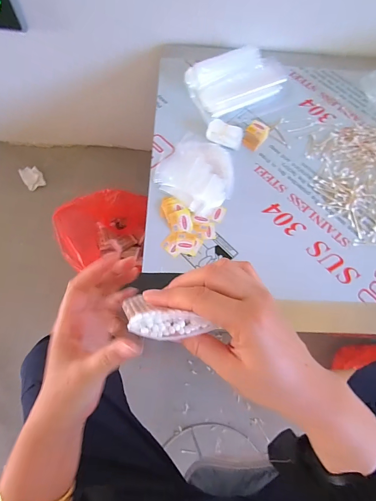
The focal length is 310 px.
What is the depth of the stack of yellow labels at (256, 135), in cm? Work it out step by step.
Endpoints: (263, 123), (246, 148)
Real size ≈ 7.2 cm
Size in pixels = √((263 − 246)² + (148 − 123)²) = 30 px
Distance from the camera = focal length × real size / size in pixels = 310 × 7.2 / 30 = 74.4 cm
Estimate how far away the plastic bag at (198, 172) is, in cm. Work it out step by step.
Endpoints: (169, 155), (229, 198)
Real size ≈ 16.7 cm
Size in pixels = √((229 − 169)² + (198 − 155)²) = 74 px
Distance from the camera = focal length × real size / size in pixels = 310 × 16.7 / 74 = 70.0 cm
